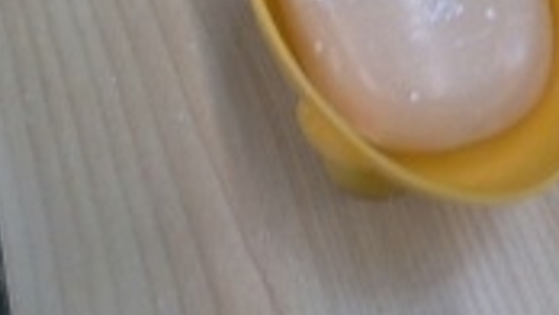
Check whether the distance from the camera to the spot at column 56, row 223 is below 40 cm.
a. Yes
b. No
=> a. Yes
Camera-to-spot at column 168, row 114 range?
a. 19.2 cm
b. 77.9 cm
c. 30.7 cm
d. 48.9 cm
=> a. 19.2 cm
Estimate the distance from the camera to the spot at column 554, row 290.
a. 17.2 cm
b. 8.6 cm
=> a. 17.2 cm
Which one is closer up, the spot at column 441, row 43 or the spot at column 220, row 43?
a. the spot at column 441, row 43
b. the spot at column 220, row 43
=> a. the spot at column 441, row 43
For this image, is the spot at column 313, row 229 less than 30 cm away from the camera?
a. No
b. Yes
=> b. Yes
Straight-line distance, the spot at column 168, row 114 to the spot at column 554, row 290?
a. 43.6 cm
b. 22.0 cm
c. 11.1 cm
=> c. 11.1 cm
